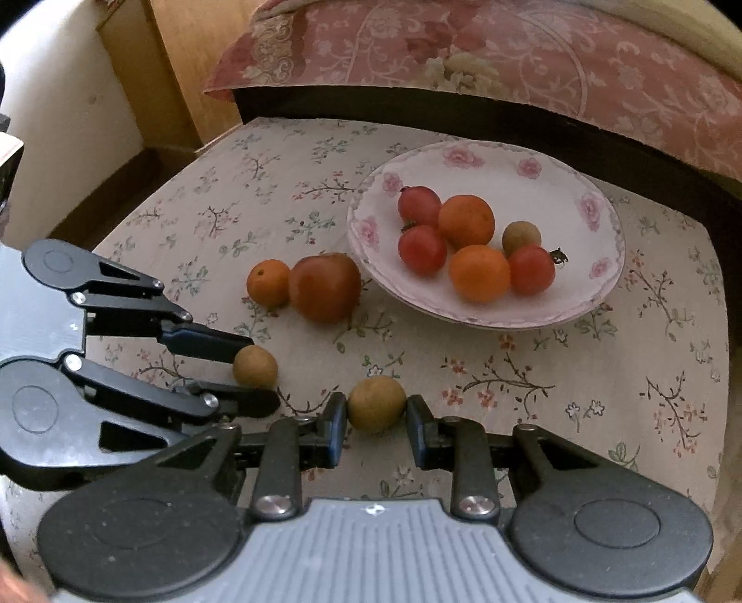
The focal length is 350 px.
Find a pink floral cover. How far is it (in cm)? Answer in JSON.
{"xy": [463, 47], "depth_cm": 23.8}
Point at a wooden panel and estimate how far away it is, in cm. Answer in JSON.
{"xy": [176, 69], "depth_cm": 54.1}
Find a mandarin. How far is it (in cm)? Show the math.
Location: (268, 283)
Edges: (267, 310), (268, 259)
Size in the image = sqrt((268 - 267)**2 + (310 - 259)**2) = 51 px
True size ~ 3.3 cm
Depth = focal length * true size / size in the image = 350 * 3.3 / 51 = 22.6 cm
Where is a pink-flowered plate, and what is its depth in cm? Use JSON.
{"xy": [487, 153], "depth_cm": 25.2}
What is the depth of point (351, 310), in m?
0.196
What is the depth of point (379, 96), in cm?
32.1
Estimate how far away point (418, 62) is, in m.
0.269
